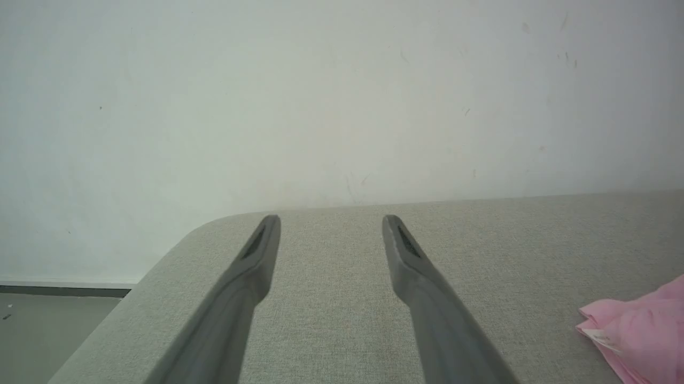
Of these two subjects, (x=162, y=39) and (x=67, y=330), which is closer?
(x=162, y=39)

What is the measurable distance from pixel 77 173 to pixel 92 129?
0.488 feet

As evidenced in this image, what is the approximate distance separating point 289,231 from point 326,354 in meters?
0.207

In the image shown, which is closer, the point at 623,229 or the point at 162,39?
the point at 623,229

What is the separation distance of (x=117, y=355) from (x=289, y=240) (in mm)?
213

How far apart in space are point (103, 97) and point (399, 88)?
2.011 feet

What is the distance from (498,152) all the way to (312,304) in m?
0.477

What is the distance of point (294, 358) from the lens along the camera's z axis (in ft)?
0.695

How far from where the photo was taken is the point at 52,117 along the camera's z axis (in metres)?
0.563

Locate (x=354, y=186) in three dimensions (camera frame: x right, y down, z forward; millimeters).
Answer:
(33, 0, 586)

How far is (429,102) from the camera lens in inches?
19.28

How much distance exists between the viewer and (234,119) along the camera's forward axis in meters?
0.537

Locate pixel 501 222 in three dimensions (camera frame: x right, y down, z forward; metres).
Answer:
(0.214, 0.048, 0.342)

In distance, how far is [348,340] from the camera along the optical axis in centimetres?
21.7

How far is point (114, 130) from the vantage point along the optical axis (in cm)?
56.8

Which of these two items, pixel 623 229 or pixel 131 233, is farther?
pixel 131 233

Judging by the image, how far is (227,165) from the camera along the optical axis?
0.588 m

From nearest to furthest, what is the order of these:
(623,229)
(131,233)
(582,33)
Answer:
(623,229) → (582,33) → (131,233)

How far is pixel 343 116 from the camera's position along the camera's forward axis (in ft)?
1.692

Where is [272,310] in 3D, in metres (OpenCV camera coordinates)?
(-0.066, 0.122, 0.258)

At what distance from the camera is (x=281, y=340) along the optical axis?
0.749ft

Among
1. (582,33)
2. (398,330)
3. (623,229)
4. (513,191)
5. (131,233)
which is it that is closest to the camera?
(398,330)

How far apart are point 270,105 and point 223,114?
10.2 centimetres
